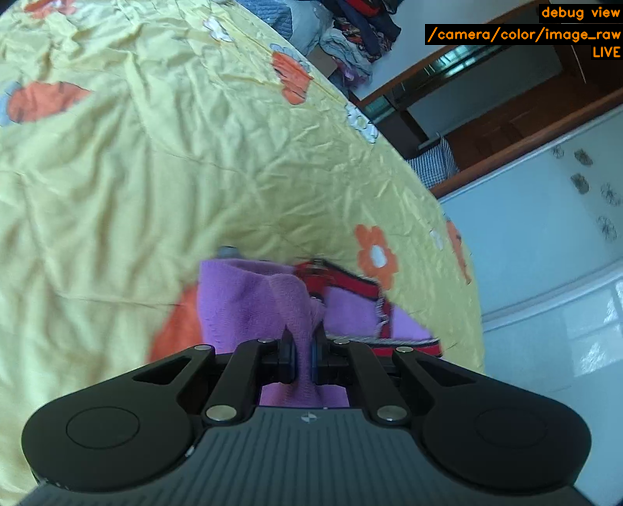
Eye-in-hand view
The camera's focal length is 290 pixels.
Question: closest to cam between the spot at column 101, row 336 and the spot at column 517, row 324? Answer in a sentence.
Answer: Pretty sure it's the spot at column 101, row 336.

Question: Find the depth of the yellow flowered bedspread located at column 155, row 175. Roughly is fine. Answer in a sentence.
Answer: The yellow flowered bedspread located at column 155, row 175 sits about 8in away.

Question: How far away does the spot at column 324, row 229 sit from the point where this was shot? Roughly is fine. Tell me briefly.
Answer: About 13in from the camera.

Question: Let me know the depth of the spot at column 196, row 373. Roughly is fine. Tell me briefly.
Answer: About 3in from the camera.

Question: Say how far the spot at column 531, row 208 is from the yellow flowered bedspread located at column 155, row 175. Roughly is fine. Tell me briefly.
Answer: ~54in

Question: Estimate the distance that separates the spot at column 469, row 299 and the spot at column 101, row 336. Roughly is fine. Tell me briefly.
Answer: 29in or so.

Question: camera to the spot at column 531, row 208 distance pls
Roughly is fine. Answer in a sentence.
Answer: The depth is 39in.

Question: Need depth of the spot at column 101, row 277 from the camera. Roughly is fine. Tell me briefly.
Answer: Maybe 6in.

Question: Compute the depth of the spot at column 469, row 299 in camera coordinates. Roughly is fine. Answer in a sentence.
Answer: It's 25in away.

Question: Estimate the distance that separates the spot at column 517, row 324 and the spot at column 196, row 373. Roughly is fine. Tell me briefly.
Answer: About 42in.

